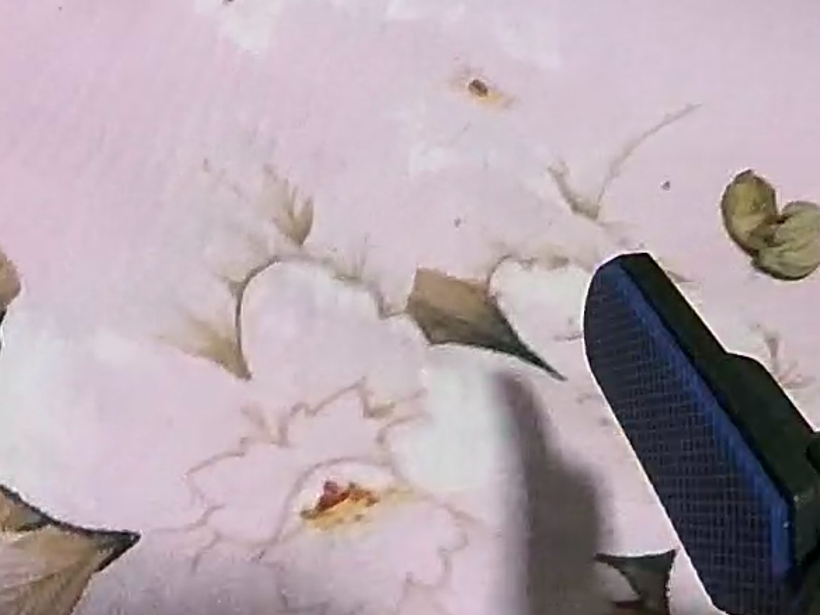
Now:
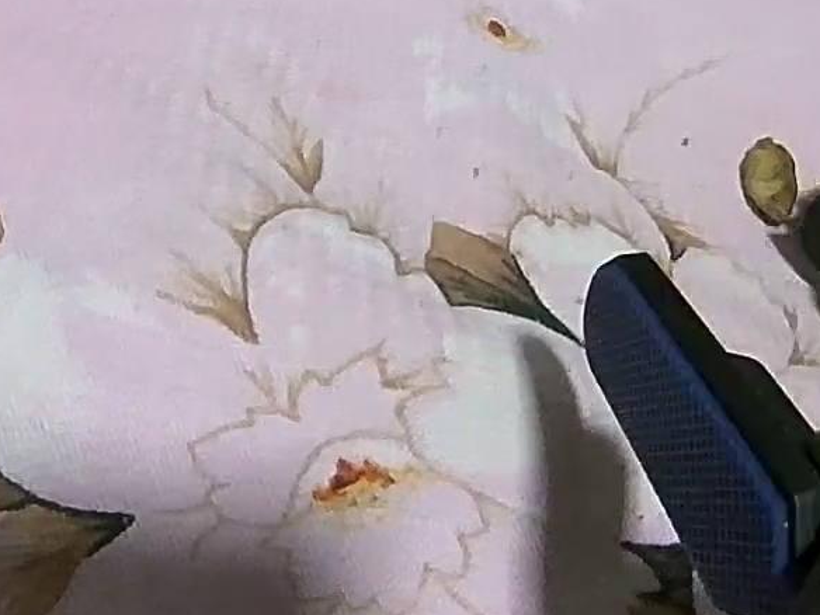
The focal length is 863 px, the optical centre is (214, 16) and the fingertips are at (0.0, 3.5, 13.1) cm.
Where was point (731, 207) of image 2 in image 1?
[712, 242]
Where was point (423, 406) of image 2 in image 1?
[403, 434]
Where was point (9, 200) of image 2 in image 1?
[24, 259]
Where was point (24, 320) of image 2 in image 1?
[39, 363]
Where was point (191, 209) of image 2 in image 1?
[189, 263]
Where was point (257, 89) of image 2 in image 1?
[251, 155]
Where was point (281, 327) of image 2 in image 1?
[272, 366]
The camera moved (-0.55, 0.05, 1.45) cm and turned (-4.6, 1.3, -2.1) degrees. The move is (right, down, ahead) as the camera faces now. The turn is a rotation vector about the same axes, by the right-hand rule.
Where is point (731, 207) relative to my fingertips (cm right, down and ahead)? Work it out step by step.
Same point in image 1: (712, 242)
Lens distortion: too large to triangulate
Depth by eye ≈ 16.7 cm
Right of the camera ≈ 11.7 cm
Down from the camera ≈ 4.4 cm
Offset = (right, down, depth) - fingertips = (11.7, 4.4, 16.7) - (0.0, 3.5, 13.1) = (11.7, 0.9, 3.6) cm
Between the fingers? no
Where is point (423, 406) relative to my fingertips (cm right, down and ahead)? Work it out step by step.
Same point in image 1: (403, 434)
Lens distortion: significant, but it mostly cancels in the depth
Without the rotation = (403, 434) rotated by (4.6, -1.3, 2.1) degrees = (363, 356)
Shift in x = 363 - 423 = -60 px
Pixels from centre = 363 - 214 = 149 px
Depth = (focal length · move right - pixels from centre · move ahead) / shift = (863 · (-0.55) - 149 · 1.45) / (-60) = (-474.65 - 216.05) / (-60) = -690.7 / (-60) = 11.5 cm
Right of the camera ≈ 3.1 cm
Down from the camera ≈ 5.7 cm
Offset = (right, down, depth) - fingertips = (3.1, 5.7, 11.5) - (0.0, 3.5, 13.1) = (3.1, 2.2, -1.6) cm
Between the fingers? maybe
